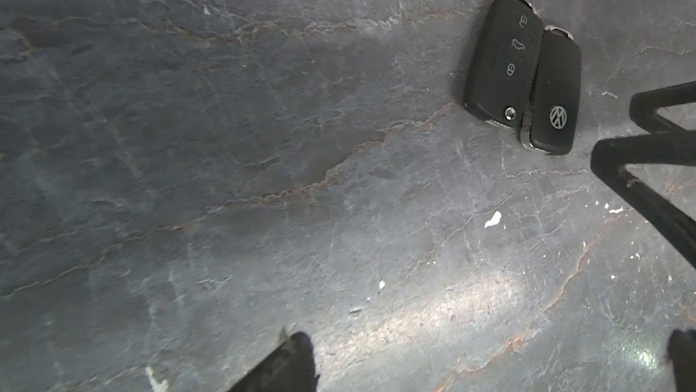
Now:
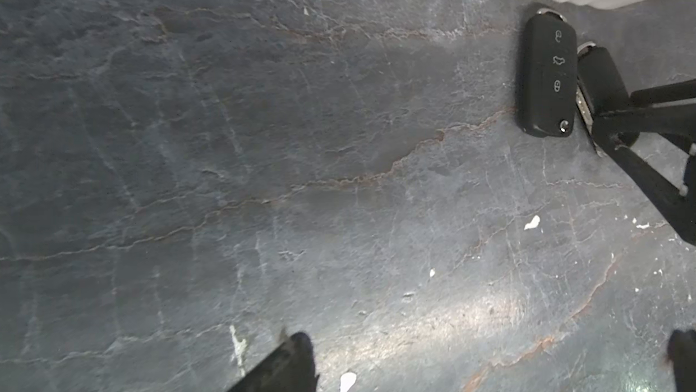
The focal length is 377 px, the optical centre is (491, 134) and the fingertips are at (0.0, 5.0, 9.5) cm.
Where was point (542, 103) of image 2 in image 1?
[490, 89]
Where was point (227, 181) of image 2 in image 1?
[127, 210]
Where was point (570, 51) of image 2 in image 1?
[534, 37]
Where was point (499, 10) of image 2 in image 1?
out of view
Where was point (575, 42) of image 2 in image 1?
[540, 26]
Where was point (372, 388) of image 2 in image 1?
out of view
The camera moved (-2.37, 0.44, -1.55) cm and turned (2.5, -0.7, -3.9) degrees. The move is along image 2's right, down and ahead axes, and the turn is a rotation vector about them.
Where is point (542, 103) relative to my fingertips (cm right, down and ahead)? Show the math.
Match in image 1: (490, 89)
Lens distortion: small
Without the rotation = (490, 89) rotated by (-2.5, 0.7, 3.9) degrees = (497, 106)
Shift in x = 497 - 542 = -45 px
Pixels from centre = 497 - 491 = 6 px
Depth = (focal length × move right - pixels from centre × move ahead) / shift = (377 × (-2.37) - 6 × (-1.55)) / (-45) = (-893.49 - (-9.3)) / (-45) = -884.19 / (-45) = 19.6 cm
Right of the camera = (x - centre x) × depth / focal length = (542 - 491) × 19.6 / 377 = 2.7 cm
Down from the camera = (y - centre y) × depth / focal length = (103 - 134) × 19.6 / 377 = -1.6 cm
Offset = (right, down, depth) - fingertips = (2.7, -1.6, 19.6) - (0.0, 5.0, 9.5) = (2.7, -6.6, 10.1) cm
Between the fingers? no
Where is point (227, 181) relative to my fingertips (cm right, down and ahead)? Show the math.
Match in image 1: (127, 210)
Lens distortion: small
Without the rotation = (127, 210) rotated by (-2.5, 0.7, 3.9) degrees = (128, 201)
Shift in x = 128 - 227 = -99 px
Pixels from centre = 128 - 491 = -363 px
Depth = (focal length × move right - pixels from centre × move ahead) / shift = (377 × (-2.37) - (-363) × (-1.55)) / (-99) = (-893.49 - 562.65) / (-99) = -1456.14 / (-99) = 14.7 cm
Right of the camera = (x - centre x) × depth / focal length = (227 - 491) × 14.7 / 377 = -10.3 cm
Down from the camera = (y - centre y) × depth / focal length = (181 - 134) × 14.7 / 377 = 1.8 cm
Offset = (right, down, depth) - fingertips = (-10.3, 1.8, 14.7) - (0.0, 5.0, 9.5) = (-10.3, -3.2, 5.2) cm
Between the fingers? no
